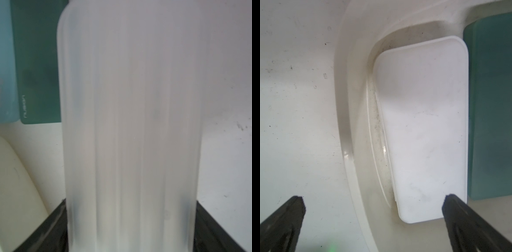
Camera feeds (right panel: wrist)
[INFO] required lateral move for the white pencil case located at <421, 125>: right
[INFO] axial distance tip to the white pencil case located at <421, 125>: 7.3 cm
